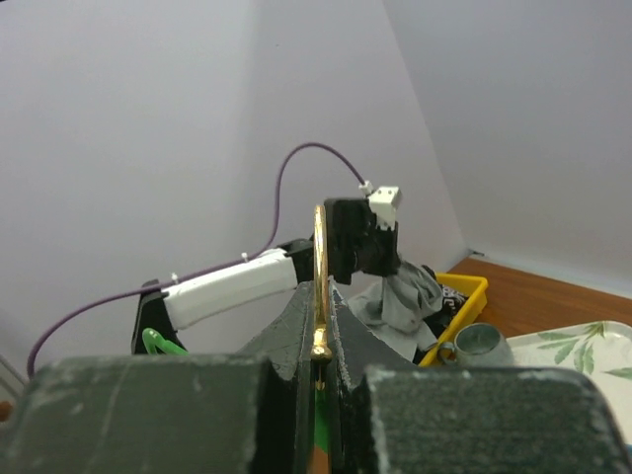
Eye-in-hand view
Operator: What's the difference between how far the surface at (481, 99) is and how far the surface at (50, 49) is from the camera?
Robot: 16 cm
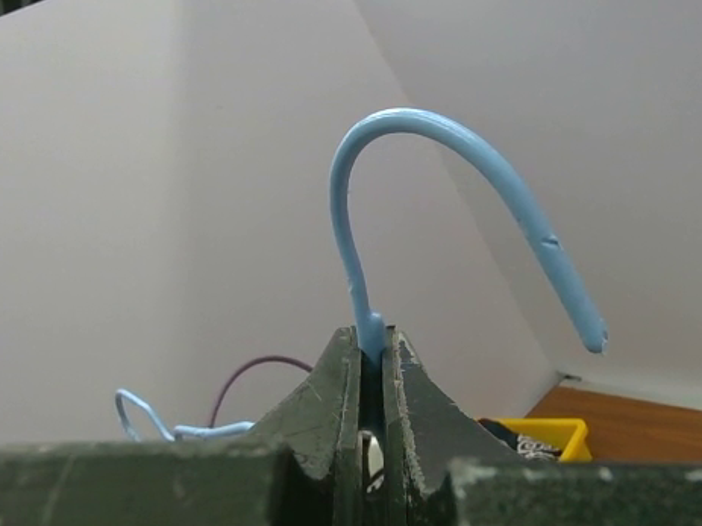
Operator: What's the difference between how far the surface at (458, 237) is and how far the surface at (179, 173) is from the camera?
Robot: 19 cm
